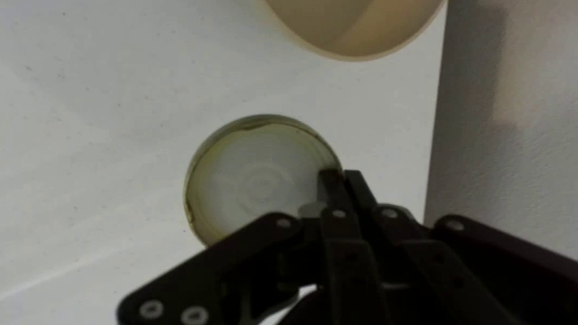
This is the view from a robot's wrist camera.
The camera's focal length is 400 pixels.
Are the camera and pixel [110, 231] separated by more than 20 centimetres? Yes
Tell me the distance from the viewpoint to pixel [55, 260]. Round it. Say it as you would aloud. Twenty-four centimetres
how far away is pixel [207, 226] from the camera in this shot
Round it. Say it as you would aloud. Seventeen centimetres
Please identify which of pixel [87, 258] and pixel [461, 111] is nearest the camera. Pixel [87, 258]
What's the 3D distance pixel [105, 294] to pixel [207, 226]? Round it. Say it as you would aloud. Fifteen centimetres
